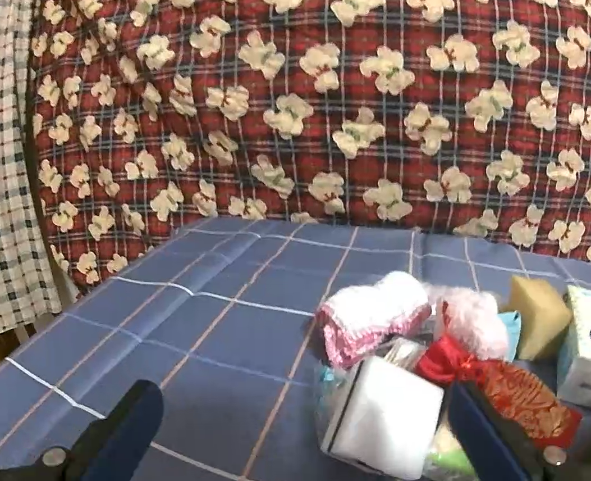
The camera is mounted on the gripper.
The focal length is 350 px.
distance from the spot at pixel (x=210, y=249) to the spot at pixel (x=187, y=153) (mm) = 233
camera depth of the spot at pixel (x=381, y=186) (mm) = 522
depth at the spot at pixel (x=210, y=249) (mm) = 488
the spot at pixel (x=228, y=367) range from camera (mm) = 257
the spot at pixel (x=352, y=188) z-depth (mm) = 537
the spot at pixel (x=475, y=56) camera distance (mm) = 396
